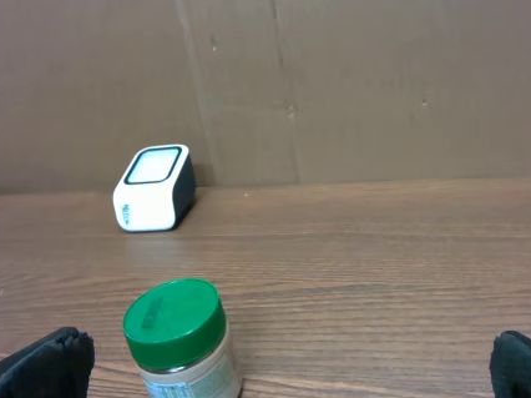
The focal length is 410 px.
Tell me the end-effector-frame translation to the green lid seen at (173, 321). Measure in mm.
Left 83 millimeters / down 109 millimeters / forward 135 millimeters.
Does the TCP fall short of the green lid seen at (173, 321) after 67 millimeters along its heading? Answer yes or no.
Yes.
